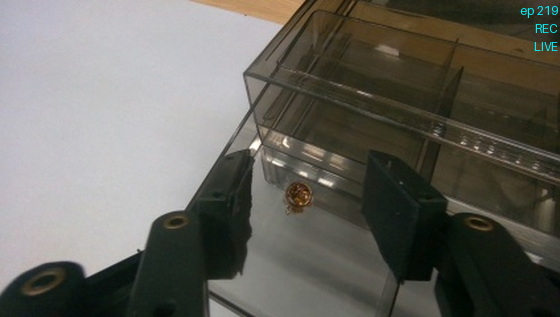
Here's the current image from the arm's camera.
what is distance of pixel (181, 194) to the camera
0.209 m
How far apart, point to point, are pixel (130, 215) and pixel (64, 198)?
0.057 m
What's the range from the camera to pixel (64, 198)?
0.213 m
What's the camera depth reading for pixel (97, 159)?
0.229 m
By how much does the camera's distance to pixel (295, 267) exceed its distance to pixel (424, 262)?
0.105 m
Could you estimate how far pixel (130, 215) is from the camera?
0.203 m
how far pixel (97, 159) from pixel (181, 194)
0.082 m
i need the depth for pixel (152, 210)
0.204 m
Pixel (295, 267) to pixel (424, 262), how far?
0.117 m
